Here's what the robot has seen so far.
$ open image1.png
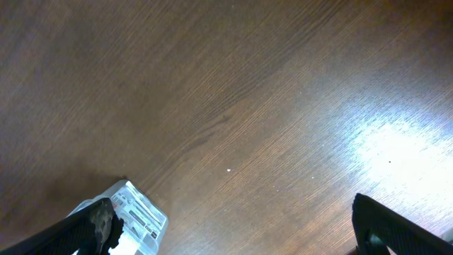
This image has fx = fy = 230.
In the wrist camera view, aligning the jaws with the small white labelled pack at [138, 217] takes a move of 133 millimeters left and 199 millimeters down.
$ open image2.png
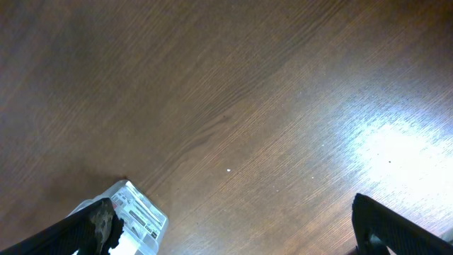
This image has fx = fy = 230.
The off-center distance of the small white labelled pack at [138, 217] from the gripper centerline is 133 millimeters left.
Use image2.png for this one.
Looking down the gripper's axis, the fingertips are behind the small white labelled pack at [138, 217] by 188 millimeters.
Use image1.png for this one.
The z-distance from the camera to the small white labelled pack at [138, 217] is 349 millimeters.
